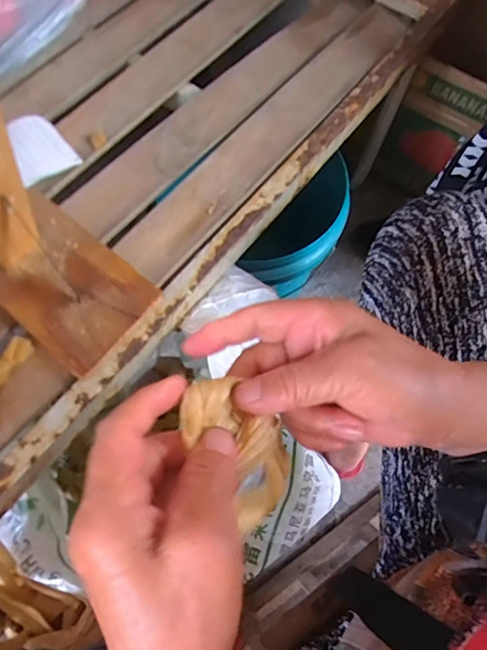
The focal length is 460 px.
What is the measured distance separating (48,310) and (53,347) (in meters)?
0.034

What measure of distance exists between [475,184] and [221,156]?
1.332 ft

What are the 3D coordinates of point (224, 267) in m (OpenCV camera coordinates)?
(-0.019, -0.054, 0.449)

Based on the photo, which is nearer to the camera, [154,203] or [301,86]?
[154,203]

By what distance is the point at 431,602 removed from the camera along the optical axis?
304mm

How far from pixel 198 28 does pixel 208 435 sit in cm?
56.0

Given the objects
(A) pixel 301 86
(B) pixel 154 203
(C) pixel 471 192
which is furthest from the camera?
(C) pixel 471 192

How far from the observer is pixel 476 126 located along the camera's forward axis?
0.750 meters

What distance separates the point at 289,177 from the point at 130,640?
43.3cm

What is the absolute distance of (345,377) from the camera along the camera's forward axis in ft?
0.699

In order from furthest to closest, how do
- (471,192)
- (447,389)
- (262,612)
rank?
(471,192) → (262,612) → (447,389)

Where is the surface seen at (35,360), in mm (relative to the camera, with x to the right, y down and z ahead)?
(-174, 30, 372)

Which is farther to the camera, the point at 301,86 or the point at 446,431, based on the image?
the point at 301,86

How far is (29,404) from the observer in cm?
35.9

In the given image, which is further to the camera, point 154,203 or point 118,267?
point 154,203

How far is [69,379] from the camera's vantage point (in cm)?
37.1

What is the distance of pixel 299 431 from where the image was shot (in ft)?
0.792

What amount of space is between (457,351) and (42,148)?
427mm

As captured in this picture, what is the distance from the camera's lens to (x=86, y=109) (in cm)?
51.5

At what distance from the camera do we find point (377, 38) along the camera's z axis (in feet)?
1.973

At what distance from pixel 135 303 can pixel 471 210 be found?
0.944 feet

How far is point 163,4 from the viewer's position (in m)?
0.600

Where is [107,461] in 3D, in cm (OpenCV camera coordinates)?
(-5.4, 5.5, 17.8)
